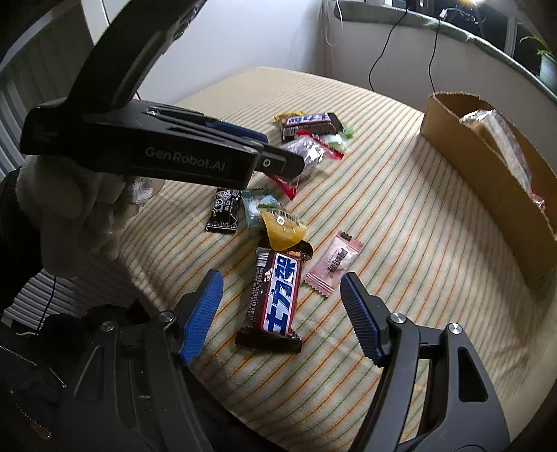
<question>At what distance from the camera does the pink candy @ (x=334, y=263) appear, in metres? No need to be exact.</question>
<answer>Approximately 0.15 metres.</answer>
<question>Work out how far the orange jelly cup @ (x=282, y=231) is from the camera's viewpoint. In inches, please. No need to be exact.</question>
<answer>I'd estimate 6 inches.</answer>
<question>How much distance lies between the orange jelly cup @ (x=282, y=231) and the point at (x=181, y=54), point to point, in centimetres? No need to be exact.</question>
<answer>They're about 44 centimetres apart.</answer>
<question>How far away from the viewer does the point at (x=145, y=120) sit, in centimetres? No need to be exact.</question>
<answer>Looks like 7 centimetres.</answer>
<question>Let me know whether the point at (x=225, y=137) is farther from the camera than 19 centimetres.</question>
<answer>no</answer>
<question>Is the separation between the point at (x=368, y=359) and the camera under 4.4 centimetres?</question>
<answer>no</answer>
